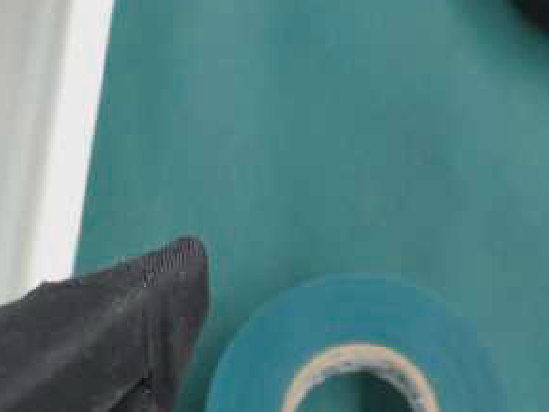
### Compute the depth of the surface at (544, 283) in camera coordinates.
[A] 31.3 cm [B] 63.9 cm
[A]

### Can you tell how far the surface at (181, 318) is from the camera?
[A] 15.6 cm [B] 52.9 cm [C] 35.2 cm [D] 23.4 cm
[A]

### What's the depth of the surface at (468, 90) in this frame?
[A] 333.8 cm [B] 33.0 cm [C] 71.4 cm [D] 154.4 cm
[B]

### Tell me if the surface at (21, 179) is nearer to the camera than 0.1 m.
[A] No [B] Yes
[A]

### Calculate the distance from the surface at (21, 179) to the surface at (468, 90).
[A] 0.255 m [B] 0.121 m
[B]

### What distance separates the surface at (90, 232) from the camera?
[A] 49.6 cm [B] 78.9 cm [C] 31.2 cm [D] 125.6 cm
[C]

